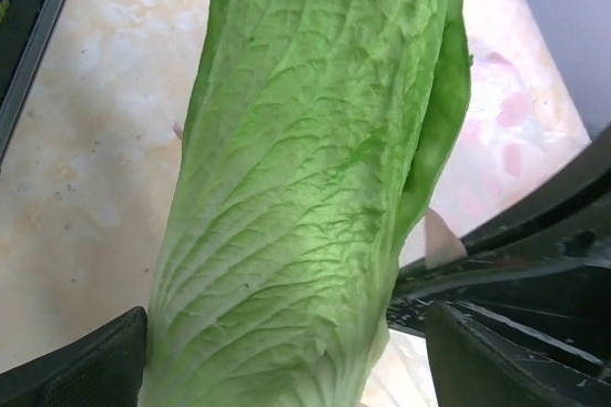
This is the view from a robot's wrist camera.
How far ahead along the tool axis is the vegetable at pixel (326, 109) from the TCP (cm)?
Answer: 2.0 cm
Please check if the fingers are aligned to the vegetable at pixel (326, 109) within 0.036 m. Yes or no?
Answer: No
